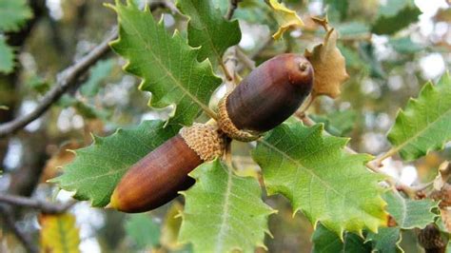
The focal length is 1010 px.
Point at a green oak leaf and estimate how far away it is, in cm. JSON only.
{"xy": [322, 178], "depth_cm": 24.7}
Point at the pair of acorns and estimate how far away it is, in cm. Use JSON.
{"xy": [208, 139], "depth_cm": 24.6}
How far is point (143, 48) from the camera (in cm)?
23.3
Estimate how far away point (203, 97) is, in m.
0.251
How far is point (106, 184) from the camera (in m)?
0.253
